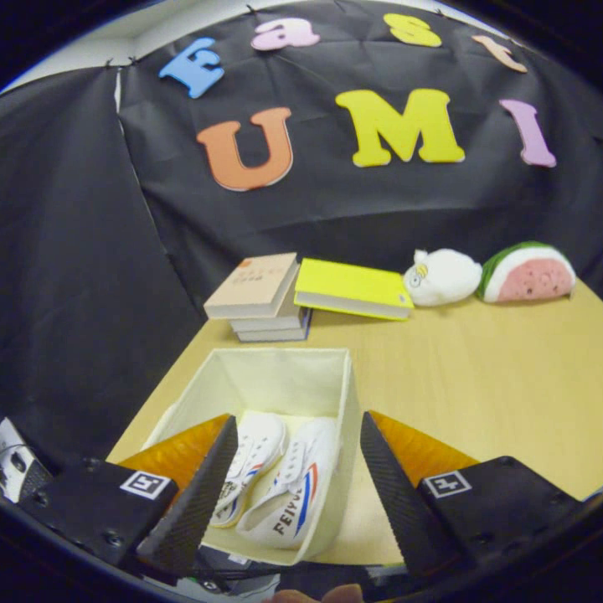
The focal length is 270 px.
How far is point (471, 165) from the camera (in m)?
0.61
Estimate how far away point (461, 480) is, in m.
0.06
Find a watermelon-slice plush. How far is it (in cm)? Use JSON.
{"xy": [530, 273], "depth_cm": 46.3}
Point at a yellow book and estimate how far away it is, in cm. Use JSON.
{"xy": [340, 287], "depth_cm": 59.7}
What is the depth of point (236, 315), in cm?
56.2
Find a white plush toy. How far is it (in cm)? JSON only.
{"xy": [440, 279], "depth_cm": 55.2}
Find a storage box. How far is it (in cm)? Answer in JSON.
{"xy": [288, 382], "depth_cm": 34.9}
